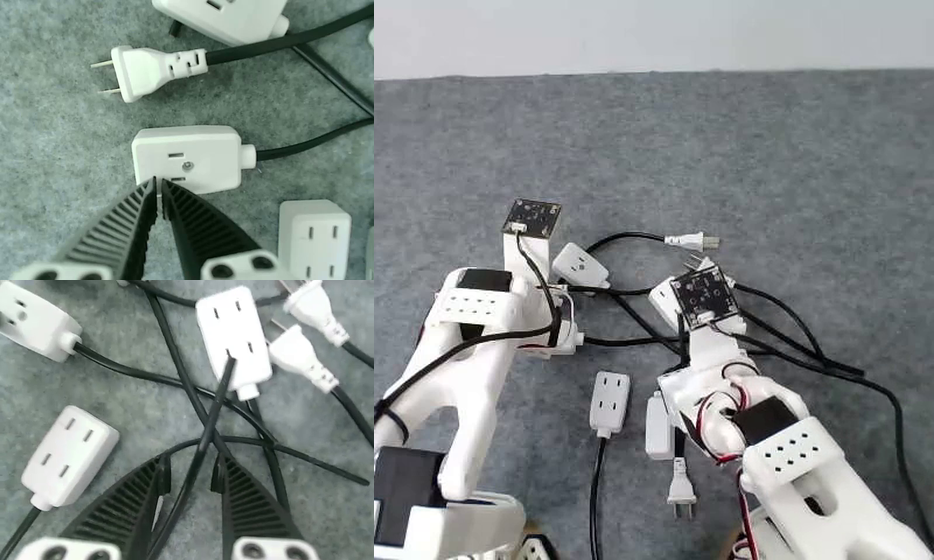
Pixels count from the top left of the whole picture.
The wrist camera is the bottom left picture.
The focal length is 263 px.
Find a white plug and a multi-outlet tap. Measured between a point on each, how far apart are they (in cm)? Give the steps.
White plug: at (298, 353), depth ≈ 14.2 cm
Multi-outlet tap: at (233, 332), depth ≈ 13.9 cm
Gap across the image ≈ 3.6 cm
Depth gap = 14.2 - 13.9 = 0.3 cm
Straight-line distance = sqrt(gap across the image^2 + depth gap^2) = sqrt(3.6^2 + 0.3^2) = 3.6 cm
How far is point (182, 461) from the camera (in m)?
0.154
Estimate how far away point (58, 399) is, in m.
0.164
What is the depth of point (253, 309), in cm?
13.7
